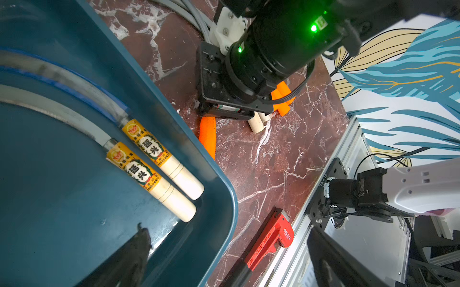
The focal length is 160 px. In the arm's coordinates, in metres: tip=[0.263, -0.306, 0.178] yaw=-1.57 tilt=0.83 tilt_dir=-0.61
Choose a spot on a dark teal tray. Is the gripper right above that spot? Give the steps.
Dark teal tray: at (74, 207)
Where the gripper would land: (174, 202)
Gap right in the image ≈ -0.100 m
Gap up in the image ≈ 0.001 m
Image right, in the arm's axes = (cos(yaw), sin(yaw)) = (cos(-1.57), sin(-1.57)) = (0.001, -1.000)
Image up, in the arm's axes = (-sin(yaw), cos(yaw)) = (1.000, 0.001)
Move = gap right × image right + gap up × image up = -0.100 × (0.001, -1.000) + 0.001 × (1.000, 0.001) = (0.001, 0.100) m
Target = tip + move = (0.263, -0.306) + (0.001, 0.100) = (0.264, -0.206) m
Distance to move = √(0.001² + 0.100²) = 0.100 m
Lined up (within 0.02 m)? 0.100 ≥ 0.02, so no
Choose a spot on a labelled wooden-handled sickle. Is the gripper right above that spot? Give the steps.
Labelled wooden-handled sickle: at (122, 157)
Where the gripper would land: (174, 202)
Gap right in the image ≈ -0.061 m
Gap up in the image ≈ 0.052 m
Image right, in the arm's axes = (cos(yaw), sin(yaw)) = (cos(-1.57), sin(-1.57)) = (0.001, -1.000)
Image up, in the arm's axes = (-sin(yaw), cos(yaw)) = (1.000, 0.001)
Move = gap right × image right + gap up × image up = -0.061 × (0.001, -1.000) + 0.052 × (1.000, 0.001) = (0.052, 0.061) m
Target = tip + move = (0.263, -0.306) + (0.052, 0.061) = (0.315, -0.245) m
Distance to move = √(0.052² + 0.061²) = 0.080 m
Lined up (within 0.02 m)? 0.080 ≥ 0.02, so no
